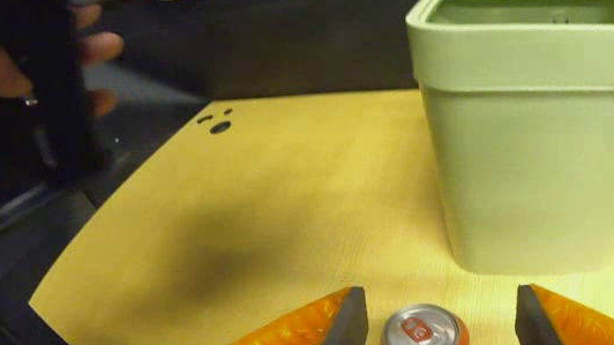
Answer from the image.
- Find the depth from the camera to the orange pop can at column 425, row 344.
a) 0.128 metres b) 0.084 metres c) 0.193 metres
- c
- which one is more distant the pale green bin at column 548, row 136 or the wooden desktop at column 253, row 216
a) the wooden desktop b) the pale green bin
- a
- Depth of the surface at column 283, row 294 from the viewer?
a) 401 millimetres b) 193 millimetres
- a
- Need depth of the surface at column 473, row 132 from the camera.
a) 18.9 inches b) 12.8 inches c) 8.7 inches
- c
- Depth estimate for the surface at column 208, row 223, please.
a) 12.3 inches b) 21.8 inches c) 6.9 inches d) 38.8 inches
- b
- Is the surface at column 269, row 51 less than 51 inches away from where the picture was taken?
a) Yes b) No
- a
